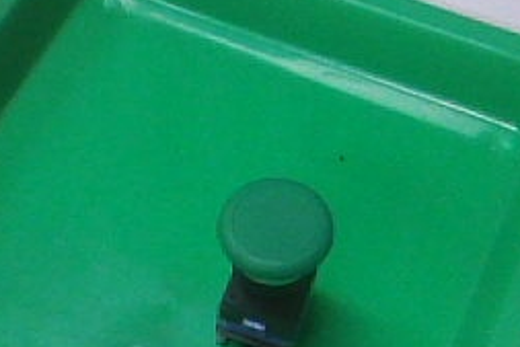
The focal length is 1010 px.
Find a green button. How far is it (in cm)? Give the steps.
Pixel: (276, 226)
Opposite edges: (218, 232), (331, 232)
Size in the image = 331 - 218 = 113 px
Real size ≈ 3.7 cm
Depth = focal length * real size / size in the image = 1010 * 3.7 / 113 = 33.1 cm
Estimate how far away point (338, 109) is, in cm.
44.7
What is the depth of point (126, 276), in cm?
41.0
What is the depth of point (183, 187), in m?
0.429
